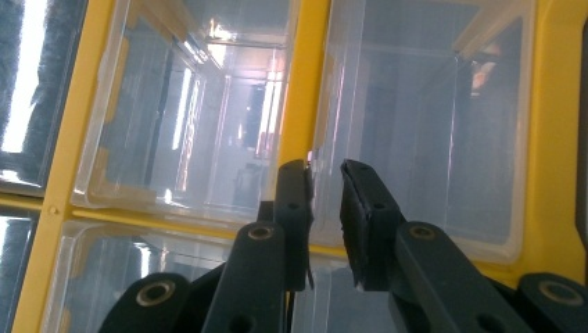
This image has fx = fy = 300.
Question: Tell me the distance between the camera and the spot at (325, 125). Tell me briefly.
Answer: 100 millimeters, roughly.

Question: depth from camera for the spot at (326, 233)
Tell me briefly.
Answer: Around 94 millimeters.

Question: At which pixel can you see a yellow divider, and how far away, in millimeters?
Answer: (305, 90), 99 millimeters

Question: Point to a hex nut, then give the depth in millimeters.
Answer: I can't spot any hex nut.

